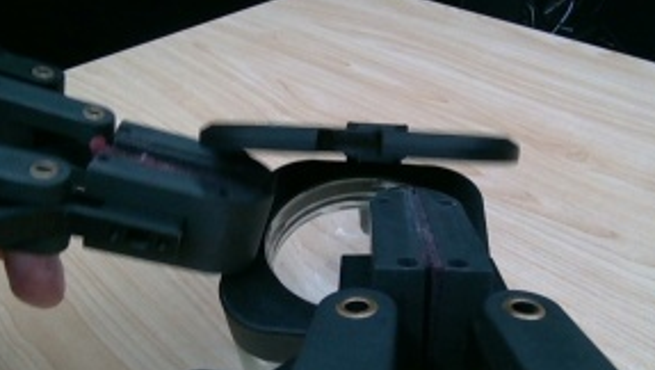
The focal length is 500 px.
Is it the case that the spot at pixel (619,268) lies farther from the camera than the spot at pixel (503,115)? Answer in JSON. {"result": false}
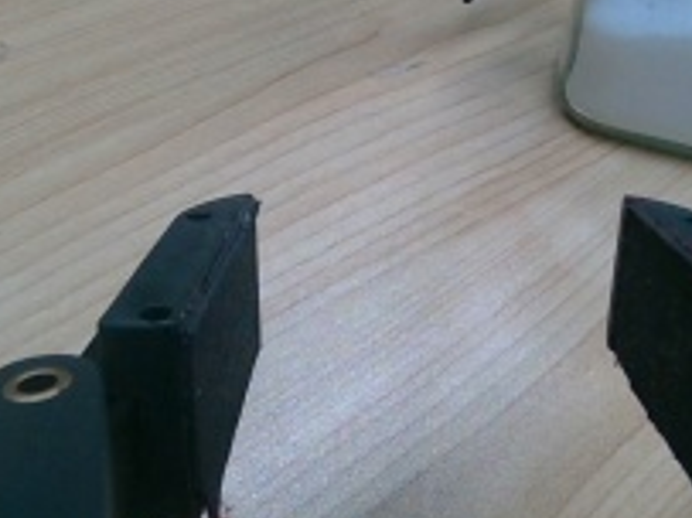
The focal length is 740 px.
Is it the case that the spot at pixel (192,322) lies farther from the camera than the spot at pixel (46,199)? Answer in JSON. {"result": false}
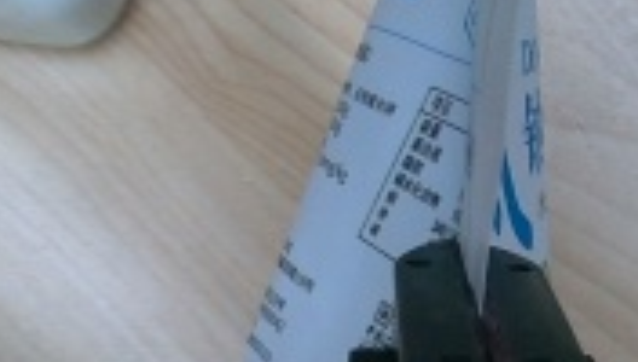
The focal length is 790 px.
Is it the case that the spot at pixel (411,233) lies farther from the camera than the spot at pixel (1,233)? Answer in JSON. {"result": false}
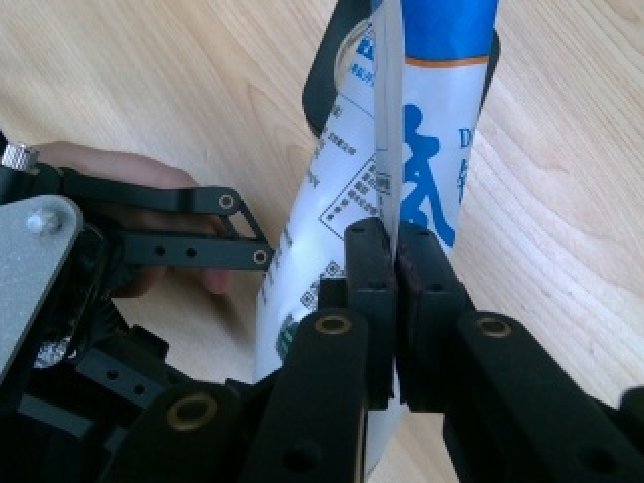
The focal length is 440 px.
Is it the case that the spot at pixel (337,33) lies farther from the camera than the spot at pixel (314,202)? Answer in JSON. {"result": true}
